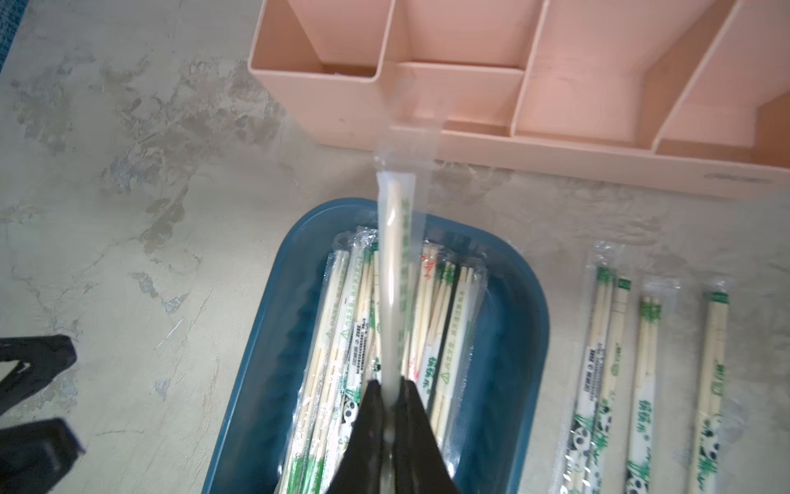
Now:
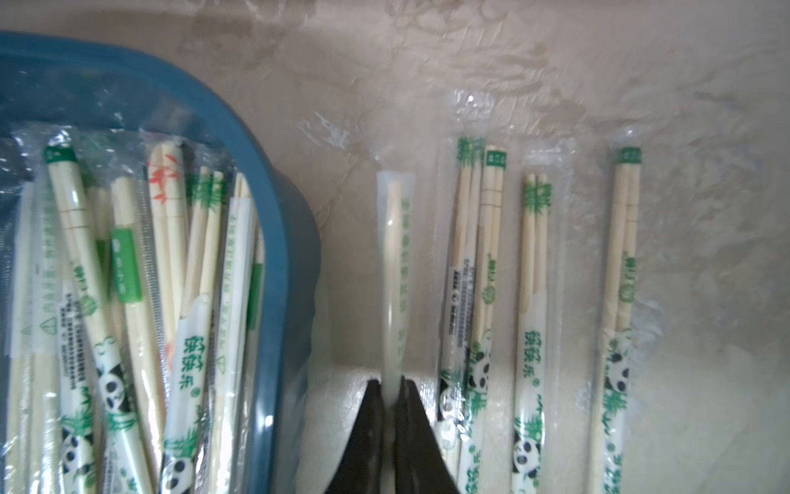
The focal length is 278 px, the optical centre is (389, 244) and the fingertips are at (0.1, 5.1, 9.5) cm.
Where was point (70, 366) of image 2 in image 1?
[358, 360]
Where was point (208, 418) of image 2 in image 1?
[432, 408]
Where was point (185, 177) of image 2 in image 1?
[438, 266]
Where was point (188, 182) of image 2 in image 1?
[438, 269]
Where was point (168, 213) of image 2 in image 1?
[428, 285]
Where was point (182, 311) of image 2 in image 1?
[428, 341]
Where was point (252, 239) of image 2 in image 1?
[471, 307]
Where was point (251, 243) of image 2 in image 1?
[470, 309]
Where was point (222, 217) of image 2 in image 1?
[452, 291]
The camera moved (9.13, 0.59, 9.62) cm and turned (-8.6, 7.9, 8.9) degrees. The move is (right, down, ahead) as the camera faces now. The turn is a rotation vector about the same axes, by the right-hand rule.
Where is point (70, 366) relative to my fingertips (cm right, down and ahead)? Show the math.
Same point in image 1: (358, 360)
Lens distortion: small
With the camera's turn undone = (358, 360) rotated by (8.6, -7.9, -8.9) degrees = (336, 322)
Disparity in x = 336 - 70 = 266 px
Pixels from centre = 336 - 389 = -53 px
Depth = (focal length * move right - pixels from centre * move ahead) / disparity = (278 * 9.13 - (-53) * 9.62) / 266 = (2538.14 - (-509.86)) / 266 = 3048 / 266 = 11.5 cm
Right of the camera ~ -13.2 cm
Down from the camera ~ 4.7 cm
Offset = (right, down, depth) - fingertips = (-13.2, 4.7, 11.5) - (0.1, 5.1, 9.5) = (-13.3, -0.4, 2.0) cm
Would closing now pinch that exact spot? no
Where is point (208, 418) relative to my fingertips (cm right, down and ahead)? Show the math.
Same point in image 1: (432, 408)
Lens distortion: small
With the camera's turn undone = (432, 408) rotated by (8.6, -7.9, -8.9) degrees = (411, 349)
Disparity in x = 411 - 208 = 203 px
Pixels from centre = 411 - 389 = 22 px
Depth = (focal length * move right - pixels from centre * move ahead) / disparity = (278 * 9.13 - 22 * 9.62) / 203 = (2538.14 - 211.64) / 203 = 2326.5 / 203 = 11.5 cm
Right of the camera ~ -7.5 cm
Down from the camera ~ 6.7 cm
Offset = (right, down, depth) - fingertips = (-7.5, 6.7, 11.5) - (0.1, 5.1, 9.5) = (-7.6, 1.6, 2.0) cm
Would closing now pinch that exact spot? no
